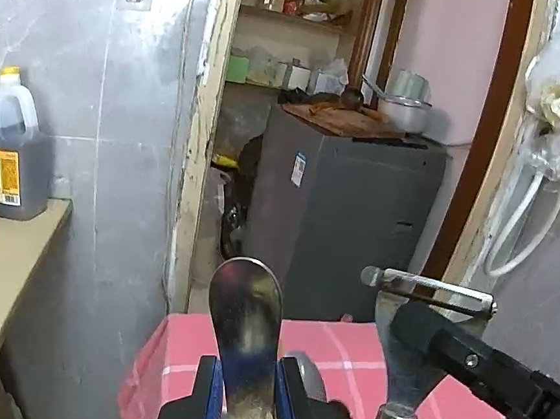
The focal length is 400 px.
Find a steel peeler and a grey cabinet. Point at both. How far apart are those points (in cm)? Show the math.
Steel peeler: pixel (410, 354), depth ≈ 15.3 cm
Grey cabinet: pixel (345, 218), depth ≈ 122.2 cm
Offset across the image ≈ 30.4 cm
Depth offset = 122.2 − 15.3 = 106.9 cm
Total distance = √(offset across the image² + depth offset²) = √(30.4² + 106.9²) = 111.1 cm
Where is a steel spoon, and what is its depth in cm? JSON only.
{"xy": [248, 308], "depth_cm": 12.2}
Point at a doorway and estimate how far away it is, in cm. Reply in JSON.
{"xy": [351, 75], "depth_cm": 177.4}
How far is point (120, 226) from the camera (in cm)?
73.9
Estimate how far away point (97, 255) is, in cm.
76.2
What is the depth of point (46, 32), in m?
0.52
